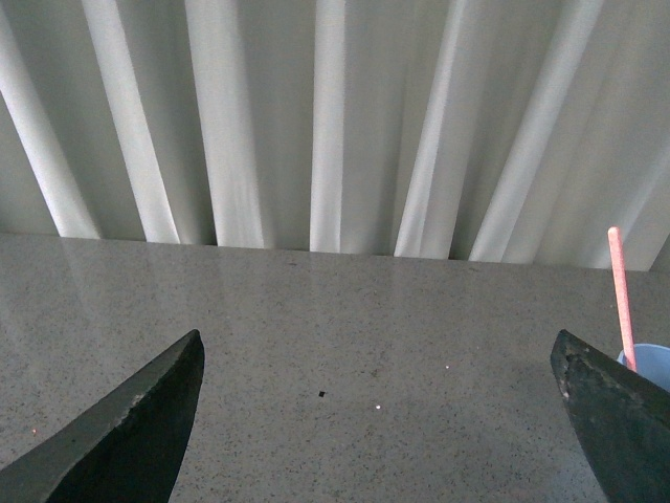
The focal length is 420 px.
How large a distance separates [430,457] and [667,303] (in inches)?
17.35

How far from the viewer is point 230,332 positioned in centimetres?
50.8

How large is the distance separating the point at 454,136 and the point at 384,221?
0.582 ft

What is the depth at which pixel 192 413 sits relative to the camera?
9.2cm

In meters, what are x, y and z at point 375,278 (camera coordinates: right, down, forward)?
(0.060, 0.030, 0.613)

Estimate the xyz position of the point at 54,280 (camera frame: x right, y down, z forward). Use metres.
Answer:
(-0.404, 0.033, 0.599)

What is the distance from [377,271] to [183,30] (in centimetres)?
41.3

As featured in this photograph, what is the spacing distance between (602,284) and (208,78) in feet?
2.030

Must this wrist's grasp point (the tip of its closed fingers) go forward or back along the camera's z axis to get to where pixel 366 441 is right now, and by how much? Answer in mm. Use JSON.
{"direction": "forward", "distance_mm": 285}

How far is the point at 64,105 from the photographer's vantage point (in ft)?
1.935

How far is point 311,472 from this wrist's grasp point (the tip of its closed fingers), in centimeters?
30.8

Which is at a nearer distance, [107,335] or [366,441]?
[366,441]

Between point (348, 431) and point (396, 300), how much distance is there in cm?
21.6

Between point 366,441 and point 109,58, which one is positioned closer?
point 366,441

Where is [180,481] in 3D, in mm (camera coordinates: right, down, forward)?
(-131, 190, 352)

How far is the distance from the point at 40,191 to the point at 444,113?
2.081ft

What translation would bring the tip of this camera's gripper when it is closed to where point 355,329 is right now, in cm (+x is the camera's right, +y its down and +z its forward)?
(1.7, 6.7, 41.5)

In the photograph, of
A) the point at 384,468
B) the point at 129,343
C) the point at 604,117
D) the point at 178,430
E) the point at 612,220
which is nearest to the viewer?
the point at 178,430

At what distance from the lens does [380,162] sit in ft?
1.965

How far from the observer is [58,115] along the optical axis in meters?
0.590

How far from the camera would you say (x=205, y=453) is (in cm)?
37.4

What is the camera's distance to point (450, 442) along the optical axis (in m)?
0.386

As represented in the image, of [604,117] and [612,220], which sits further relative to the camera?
[612,220]

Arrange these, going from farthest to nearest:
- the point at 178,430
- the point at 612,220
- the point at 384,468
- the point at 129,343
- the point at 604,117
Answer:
1. the point at 612,220
2. the point at 604,117
3. the point at 129,343
4. the point at 384,468
5. the point at 178,430

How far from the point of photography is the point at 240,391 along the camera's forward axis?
1.422 feet

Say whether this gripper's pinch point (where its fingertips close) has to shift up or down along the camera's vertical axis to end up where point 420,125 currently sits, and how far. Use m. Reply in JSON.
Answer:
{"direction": "up", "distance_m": 0.198}

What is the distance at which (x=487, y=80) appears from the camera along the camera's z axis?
20.21 inches
